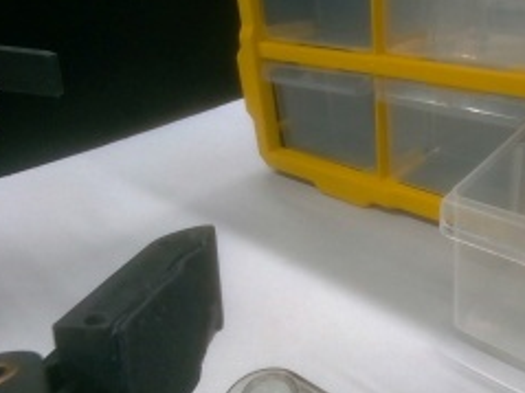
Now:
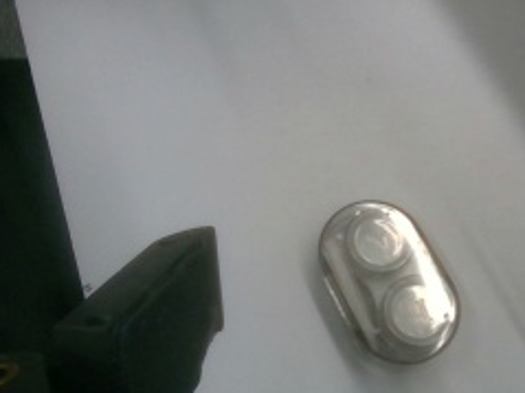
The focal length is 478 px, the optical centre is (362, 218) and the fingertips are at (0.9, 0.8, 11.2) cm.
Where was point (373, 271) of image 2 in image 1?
out of view
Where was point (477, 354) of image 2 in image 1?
out of view
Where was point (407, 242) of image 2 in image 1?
[291, 386]
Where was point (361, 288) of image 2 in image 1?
out of view
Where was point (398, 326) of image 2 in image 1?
out of view
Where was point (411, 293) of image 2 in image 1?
out of view
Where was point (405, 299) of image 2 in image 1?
out of view
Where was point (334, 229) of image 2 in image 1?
out of view
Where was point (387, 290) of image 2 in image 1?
out of view
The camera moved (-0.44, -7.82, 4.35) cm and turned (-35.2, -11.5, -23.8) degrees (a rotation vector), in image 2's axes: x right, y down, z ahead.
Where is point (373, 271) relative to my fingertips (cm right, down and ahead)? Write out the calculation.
Same point in image 1: out of view, so can't triangulate
Estimated depth ≈ 17.3 cm
Right of the camera = (x - centre x) · depth / focal length = (373 - 362) · 17.3 / 478 = 0.4 cm
Down from the camera = (y - centre y) · depth / focal length = (271 - 218) · 17.3 / 478 = 1.9 cm
From the fingertips = (right, down, depth) - fingertips = (0.4, 1.9, 17.3) - (0.9, 0.8, 11.2) = (-0.5, 1.1, 6.1) cm
Between the fingers? no
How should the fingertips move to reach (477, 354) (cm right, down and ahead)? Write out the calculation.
Same point in image 1: out of view, so can't triangulate
Estimated depth ≈ 18.2 cm
Right of the camera = (x - centre x) · depth / focal length = (477 - 362) · 18.2 / 478 = 4.4 cm
Down from the camera = (y - centre y) · depth / focal length = (354 - 218) · 18.2 / 478 = 5.2 cm
From the fingertips = (right, down, depth) - fingertips = (4.4, 5.2, 18.2) - (0.9, 0.8, 11.2) = (3.5, 4.4, 7.0) cm
Between the fingers? no
